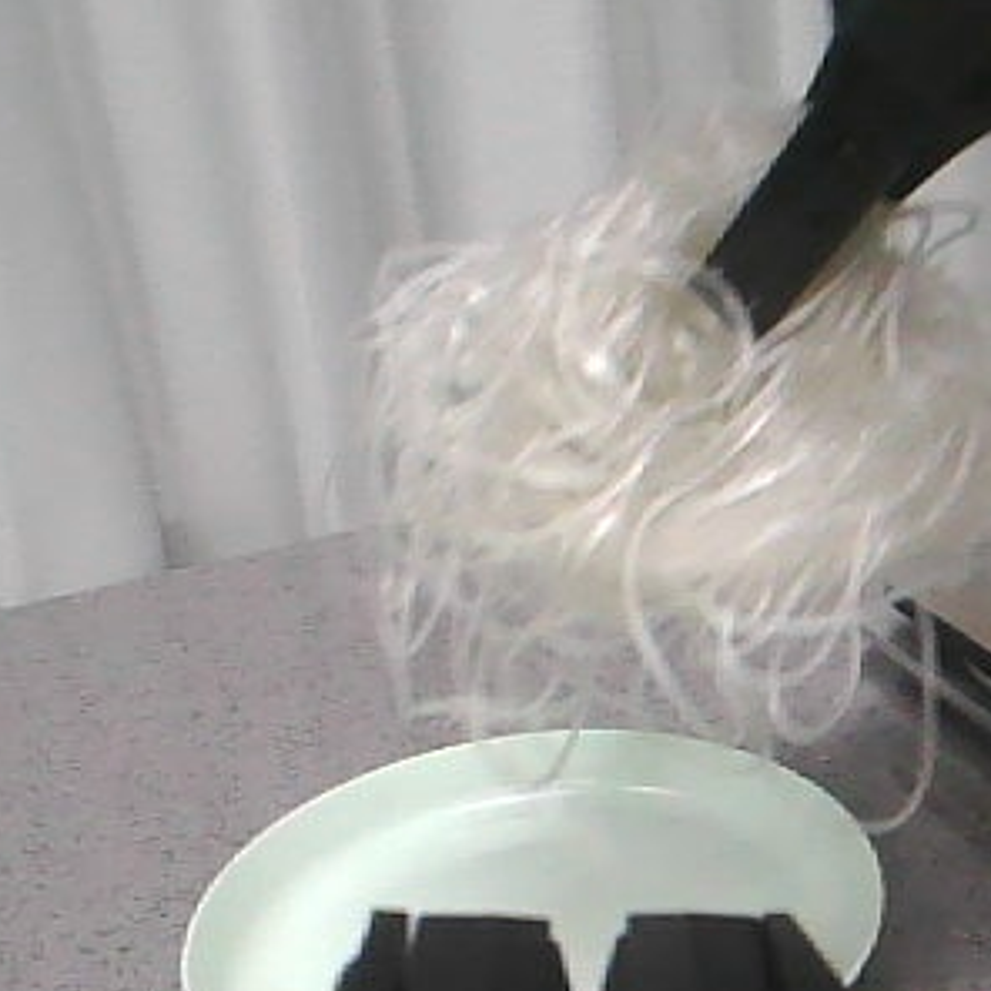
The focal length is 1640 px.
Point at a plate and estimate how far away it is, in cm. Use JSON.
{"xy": [577, 828], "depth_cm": 49.4}
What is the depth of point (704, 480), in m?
0.352
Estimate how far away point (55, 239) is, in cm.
69.6
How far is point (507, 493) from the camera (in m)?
0.353
